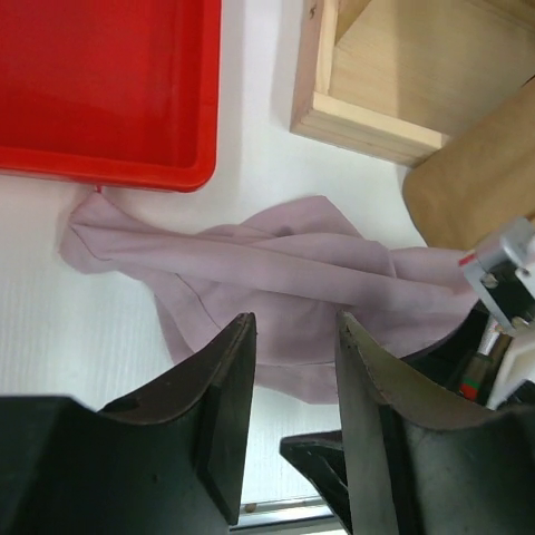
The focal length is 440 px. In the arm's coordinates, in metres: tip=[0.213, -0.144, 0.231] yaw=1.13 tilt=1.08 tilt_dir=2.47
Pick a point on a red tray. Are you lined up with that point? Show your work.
Red tray: at (96, 91)
Spot straight below the gripper: (198, 333)
Offset right in the picture ~ -0.081 m
Offset up in the picture ~ 0.188 m
Picture right, in the arm's axes = (cos(yaw), sin(yaw)) = (cos(1.13), sin(1.13)) = (0.427, 0.904)
Picture up, in the arm's axes = (-sin(yaw), cos(yaw)) = (-0.904, 0.427)
Move = offset right * picture right + offset up * picture up = -0.081 * (0.427, 0.904) + 0.188 * (-0.904, 0.427) = (-0.205, 0.007) m
Goal = tip + move = (0.213, -0.144) + (-0.205, 0.007) = (0.008, -0.137) m
Distance to move = sqrt((-0.205)**2 + 0.007**2) = 0.205 m
Lined up (within 0.02 m)? 0.205 >= 0.02, so no
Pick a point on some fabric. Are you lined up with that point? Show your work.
Fabric: at (293, 266)
Spot straight below the gripper: (198, 333)
Offset right in the picture ~ 0.069 m
Offset up in the picture ~ 0.050 m
Picture right, in the arm's axes = (cos(yaw), sin(yaw)) = (cos(1.13), sin(1.13)) = (0.427, 0.904)
Picture up, in the arm's axes = (-sin(yaw), cos(yaw)) = (-0.904, 0.427)
Move = offset right * picture right + offset up * picture up = 0.069 * (0.427, 0.904) + 0.050 * (-0.904, 0.427) = (-0.016, 0.084) m
Goal = tip + move = (0.213, -0.144) + (-0.016, 0.084) = (0.197, -0.060) m
Distance to move = sqrt((-0.016)**2 + 0.084**2) = 0.086 m
Lined up (within 0.02 m)? 0.086 >= 0.02, so no
